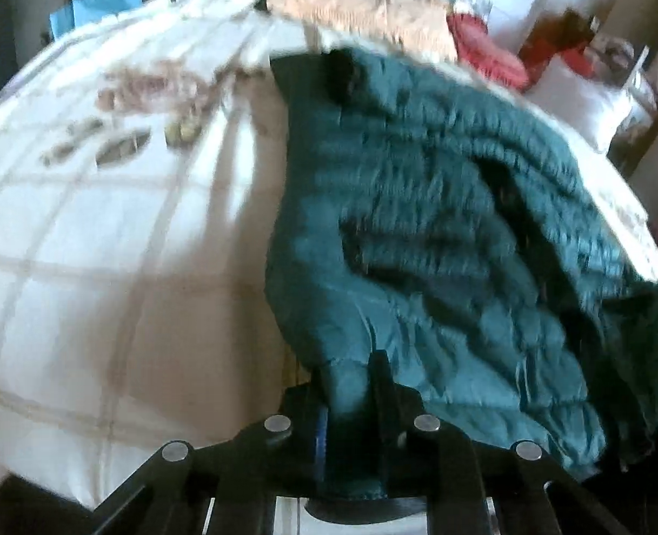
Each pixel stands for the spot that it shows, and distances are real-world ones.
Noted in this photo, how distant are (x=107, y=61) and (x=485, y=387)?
64.1 centimetres

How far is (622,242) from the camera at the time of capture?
1.393 ft

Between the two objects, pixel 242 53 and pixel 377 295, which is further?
pixel 242 53

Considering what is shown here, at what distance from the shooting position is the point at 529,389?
166 mm

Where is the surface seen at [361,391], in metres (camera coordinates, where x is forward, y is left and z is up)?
(0.097, -0.010, -0.038)

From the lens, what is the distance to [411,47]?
35.07 inches

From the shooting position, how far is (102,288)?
0.185 m

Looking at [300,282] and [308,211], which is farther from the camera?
[308,211]

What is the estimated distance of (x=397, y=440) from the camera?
7.0 centimetres

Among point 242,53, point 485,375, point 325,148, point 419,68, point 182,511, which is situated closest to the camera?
point 182,511

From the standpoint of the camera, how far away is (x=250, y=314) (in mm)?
201

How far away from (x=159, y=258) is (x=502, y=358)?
0.754 ft

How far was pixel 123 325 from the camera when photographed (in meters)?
0.175

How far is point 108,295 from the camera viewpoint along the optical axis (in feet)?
0.602

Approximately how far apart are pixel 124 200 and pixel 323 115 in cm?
19.9

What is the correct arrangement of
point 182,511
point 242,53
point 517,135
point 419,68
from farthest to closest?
1. point 242,53
2. point 419,68
3. point 517,135
4. point 182,511

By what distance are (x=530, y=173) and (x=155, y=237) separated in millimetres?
407

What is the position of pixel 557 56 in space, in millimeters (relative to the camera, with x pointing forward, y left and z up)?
(917, -915, 886)

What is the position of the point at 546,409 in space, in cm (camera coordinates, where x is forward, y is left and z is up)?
(16.0, -13.4, -8.7)

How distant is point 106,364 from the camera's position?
0.521ft

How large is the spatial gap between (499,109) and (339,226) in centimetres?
27.5

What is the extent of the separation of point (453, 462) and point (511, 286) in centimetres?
19.1

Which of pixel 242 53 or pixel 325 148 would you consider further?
pixel 242 53
